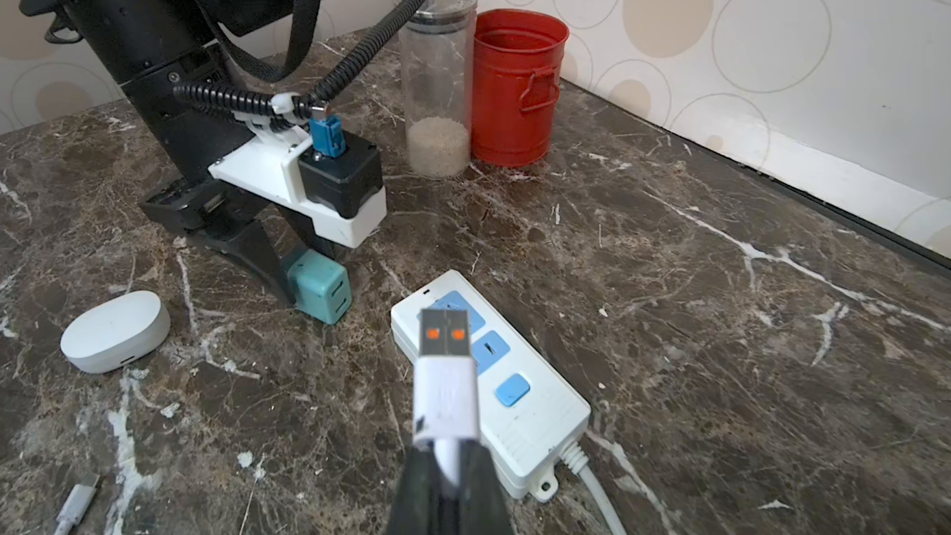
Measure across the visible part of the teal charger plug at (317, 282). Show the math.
True size: about 3.9 cm
Endpoints: (303, 311), (330, 259)
Size in pixels = sqrt((330 - 303)^2 + (311 - 259)^2) = 59 px
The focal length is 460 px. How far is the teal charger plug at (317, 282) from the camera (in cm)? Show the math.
Distance = focal length * true size / size in pixels = 460 * 3.9 / 59 = 30.4 cm
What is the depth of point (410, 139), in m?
0.448
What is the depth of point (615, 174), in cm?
46.1
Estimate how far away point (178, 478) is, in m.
0.261
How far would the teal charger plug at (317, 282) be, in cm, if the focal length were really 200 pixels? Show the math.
Distance = focal length * true size / size in pixels = 200 * 3.9 / 59 = 13.2 cm
